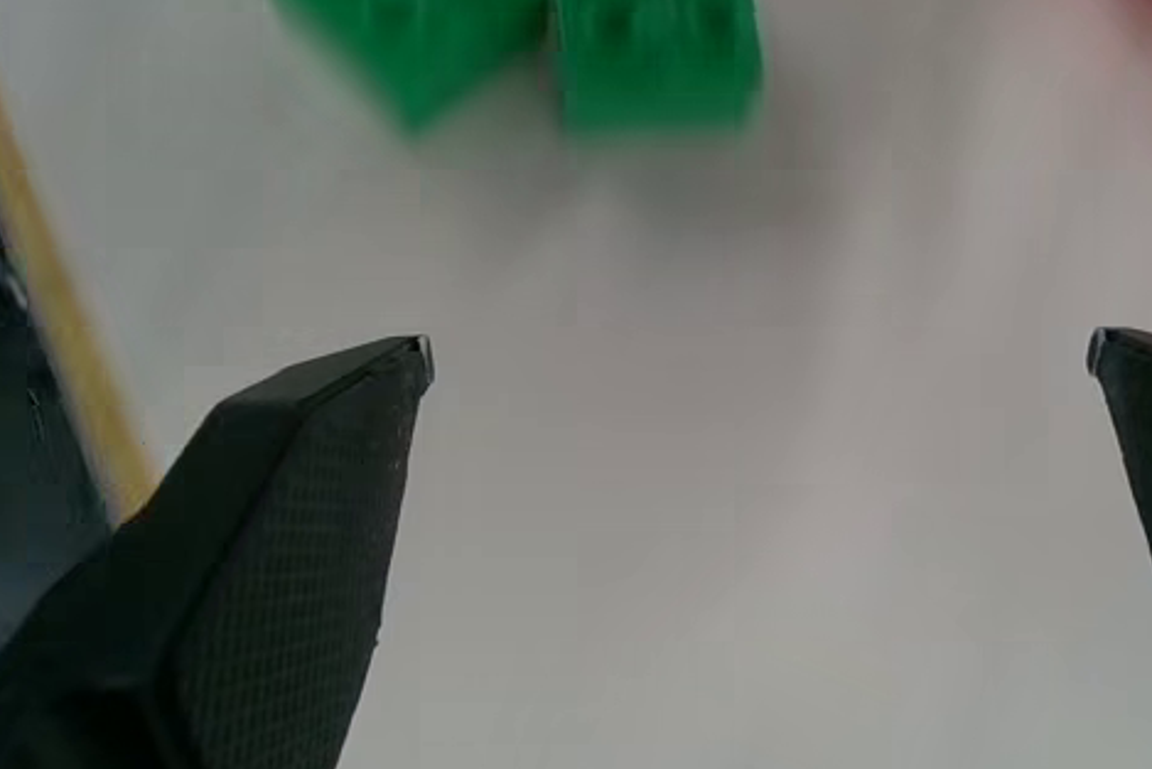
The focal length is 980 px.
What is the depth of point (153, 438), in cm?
15.0
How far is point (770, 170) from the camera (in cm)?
17.5
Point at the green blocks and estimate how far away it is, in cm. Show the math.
Pixel: (659, 18)
Edges: (555, 25), (754, 18)
Span in the image = sqrt((754 - 555)^2 + (25 - 18)^2) = 199 px
Real span: about 3.2 cm
Depth = focal length * real span / span in the image = 980 * 3.2 / 199 = 15.8 cm
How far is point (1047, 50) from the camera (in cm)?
19.0
